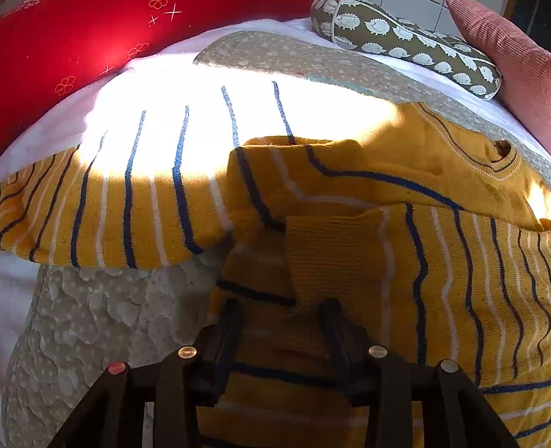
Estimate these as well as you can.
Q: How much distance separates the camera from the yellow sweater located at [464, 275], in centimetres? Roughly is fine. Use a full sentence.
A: In this image, the depth of the yellow sweater located at [464, 275] is roughly 11 cm.
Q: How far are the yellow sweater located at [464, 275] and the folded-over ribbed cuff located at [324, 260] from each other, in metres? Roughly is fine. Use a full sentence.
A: The distance of the yellow sweater located at [464, 275] from the folded-over ribbed cuff located at [324, 260] is about 0.09 m.
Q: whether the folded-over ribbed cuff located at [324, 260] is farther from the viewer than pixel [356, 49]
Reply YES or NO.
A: NO
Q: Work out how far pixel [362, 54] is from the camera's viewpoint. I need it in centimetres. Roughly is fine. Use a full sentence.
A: Pixel [362, 54] lies at roughly 32 cm from the camera.
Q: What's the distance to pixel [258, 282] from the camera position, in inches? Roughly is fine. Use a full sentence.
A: Pixel [258, 282] appears at a camera distance of 4 in.
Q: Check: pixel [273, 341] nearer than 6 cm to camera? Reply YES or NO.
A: NO
